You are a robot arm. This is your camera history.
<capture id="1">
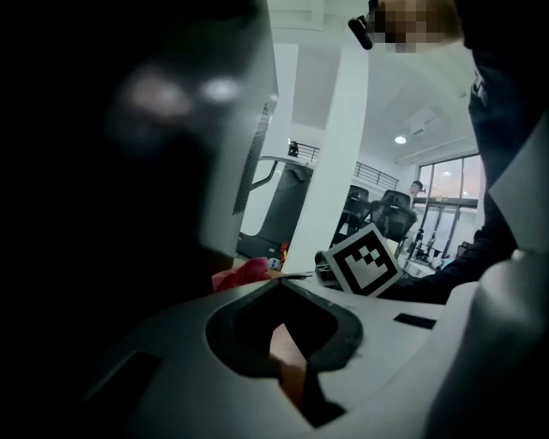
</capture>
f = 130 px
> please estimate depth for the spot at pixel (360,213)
1.60 metres
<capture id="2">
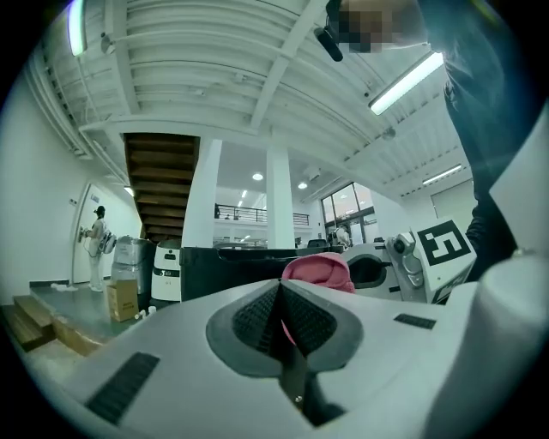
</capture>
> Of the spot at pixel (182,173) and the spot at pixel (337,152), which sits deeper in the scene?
The spot at pixel (337,152)
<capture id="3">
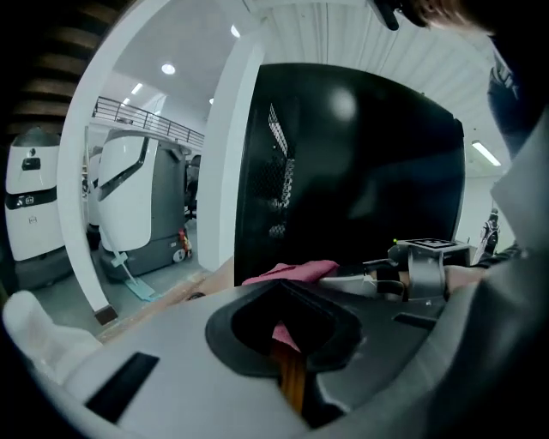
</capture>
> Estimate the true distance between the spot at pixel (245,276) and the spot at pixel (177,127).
8.03 metres
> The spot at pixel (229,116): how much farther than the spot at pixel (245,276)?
0.57 metres
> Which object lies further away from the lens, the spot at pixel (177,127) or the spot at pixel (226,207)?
The spot at pixel (177,127)
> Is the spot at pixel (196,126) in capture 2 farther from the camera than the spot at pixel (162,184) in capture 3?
Yes
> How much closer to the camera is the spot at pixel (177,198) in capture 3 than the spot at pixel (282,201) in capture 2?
0.46 metres
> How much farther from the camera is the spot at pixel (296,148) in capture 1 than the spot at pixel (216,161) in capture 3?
5.39 metres
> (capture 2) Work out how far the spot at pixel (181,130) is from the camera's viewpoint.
1.28 metres
